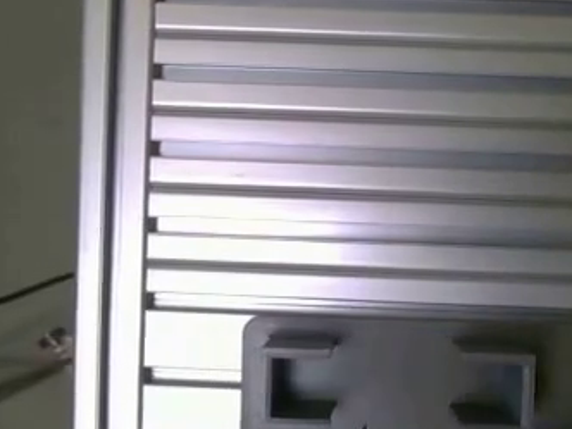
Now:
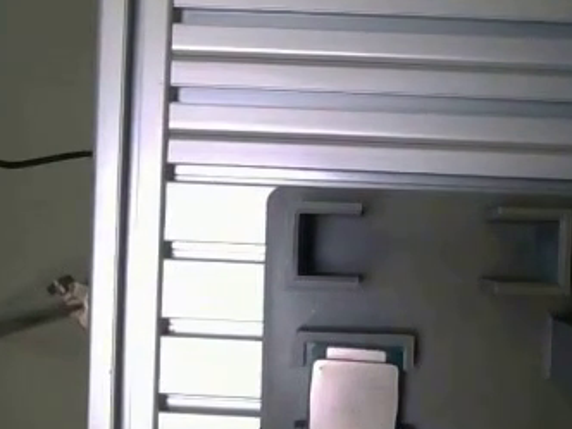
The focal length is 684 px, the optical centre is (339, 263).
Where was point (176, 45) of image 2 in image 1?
[154, 177]
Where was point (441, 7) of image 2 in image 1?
[412, 140]
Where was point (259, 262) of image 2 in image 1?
[236, 386]
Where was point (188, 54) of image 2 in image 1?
[166, 186]
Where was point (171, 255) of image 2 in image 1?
[151, 380]
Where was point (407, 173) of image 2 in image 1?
[379, 301]
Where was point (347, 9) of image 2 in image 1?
[319, 142]
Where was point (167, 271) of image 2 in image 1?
[147, 396]
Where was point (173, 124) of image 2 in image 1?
[151, 255]
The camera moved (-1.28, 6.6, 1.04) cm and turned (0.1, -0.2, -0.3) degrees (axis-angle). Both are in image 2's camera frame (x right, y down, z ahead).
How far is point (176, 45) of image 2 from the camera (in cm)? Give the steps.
Match in image 1: (154, 177)
Lens distortion: small
Without the rotation = (154, 177) rotated by (-0.1, 0.2, 0.3) degrees = (157, 177)
Shift in y = 177 - 45 = 132 px
Pixels from centre = 177 - 263 = -86 px
Depth = (focal length * move down - pixels from centre * move ahead) / shift = (684 * 6.6 - (-86) * 1.04) / 132 = (4514.4 - (-89.44)) / 132 = 4603.84 / 132 = 34.9 cm
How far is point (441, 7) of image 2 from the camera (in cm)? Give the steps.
Match in image 1: (412, 140)
Lens distortion: small
Without the rotation = (412, 140) rotated by (-0.1, 0.2, 0.3) degrees = (415, 142)
Shift in y = 142 - 7 = 135 px
Pixels from centre = 142 - 263 = -121 px
Depth = (focal length * move down - pixels from centre * move ahead) / shift = (684 * 6.6 - (-121) * 1.04) / 135 = (4514.4 - (-125.84)) / 135 = 4640.24 / 135 = 34.4 cm
